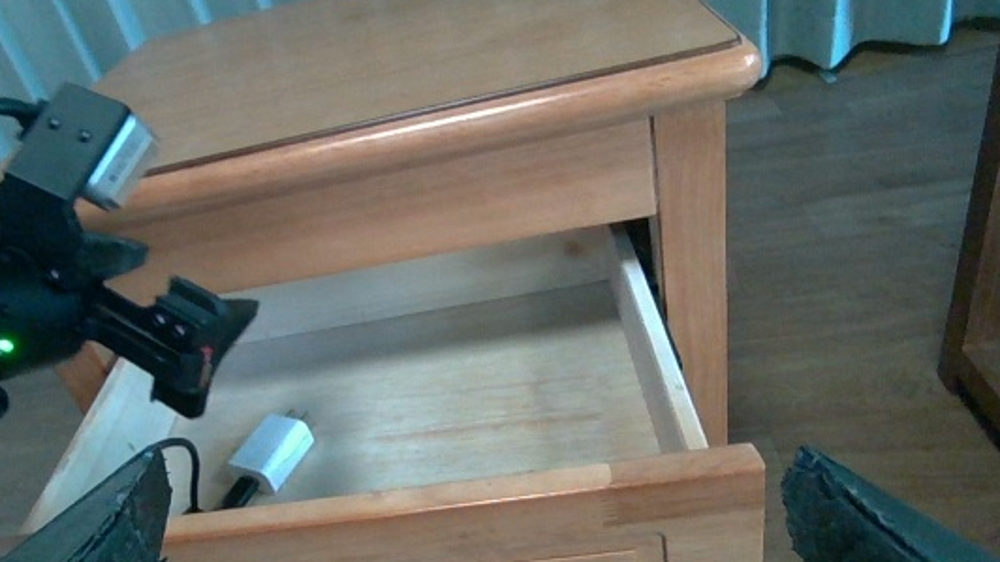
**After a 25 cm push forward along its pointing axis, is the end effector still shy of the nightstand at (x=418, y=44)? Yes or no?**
Yes.

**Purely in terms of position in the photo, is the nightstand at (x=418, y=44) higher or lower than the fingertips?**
Higher.

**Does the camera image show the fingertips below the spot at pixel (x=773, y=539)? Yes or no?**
No.

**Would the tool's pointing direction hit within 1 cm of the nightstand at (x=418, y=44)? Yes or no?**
No.

